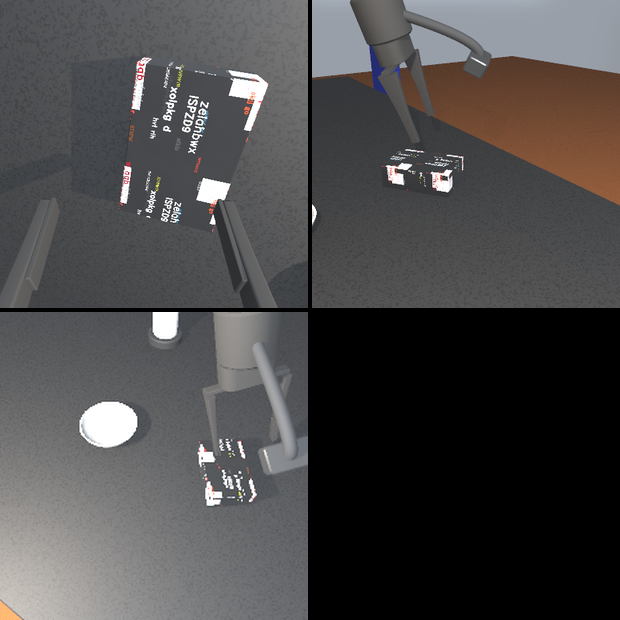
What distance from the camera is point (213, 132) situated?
0.528 ft

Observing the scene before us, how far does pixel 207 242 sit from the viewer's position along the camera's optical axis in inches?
10.10

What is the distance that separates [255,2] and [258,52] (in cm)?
3.0

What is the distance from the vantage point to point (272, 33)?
0.547ft

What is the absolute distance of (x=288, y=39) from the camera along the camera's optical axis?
0.167 m

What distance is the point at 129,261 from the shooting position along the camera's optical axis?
0.288 m

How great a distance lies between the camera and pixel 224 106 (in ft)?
0.501

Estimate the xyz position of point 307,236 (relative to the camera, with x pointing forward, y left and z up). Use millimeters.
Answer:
(236, -136, -73)

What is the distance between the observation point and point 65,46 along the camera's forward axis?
0.612ft

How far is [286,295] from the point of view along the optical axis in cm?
27.4

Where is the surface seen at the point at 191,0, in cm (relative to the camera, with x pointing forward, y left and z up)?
(16.3, -2.4, 10.0)

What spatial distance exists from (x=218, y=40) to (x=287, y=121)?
7.8 centimetres

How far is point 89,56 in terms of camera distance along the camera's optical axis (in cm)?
18.8

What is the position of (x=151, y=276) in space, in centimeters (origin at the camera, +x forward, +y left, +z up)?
(29.4, 0.4, -14.4)
